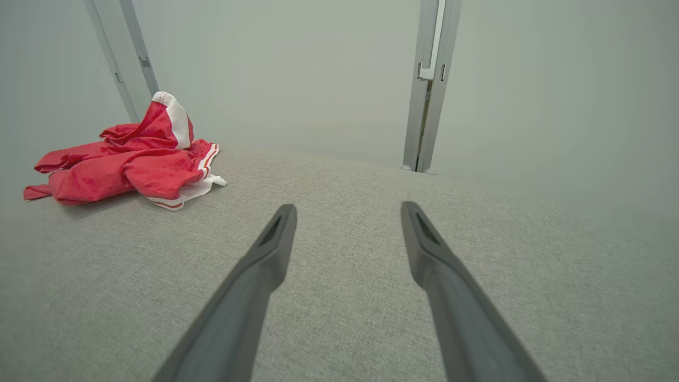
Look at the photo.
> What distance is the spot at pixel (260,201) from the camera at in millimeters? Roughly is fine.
339 mm
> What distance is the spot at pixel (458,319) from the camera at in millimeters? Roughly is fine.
62 mm
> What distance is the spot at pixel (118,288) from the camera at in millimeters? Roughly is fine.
235 mm
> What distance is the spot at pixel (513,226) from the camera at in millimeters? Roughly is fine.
298 mm
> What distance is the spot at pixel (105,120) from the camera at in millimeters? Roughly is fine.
901 mm
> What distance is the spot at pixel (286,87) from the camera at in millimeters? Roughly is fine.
776 mm
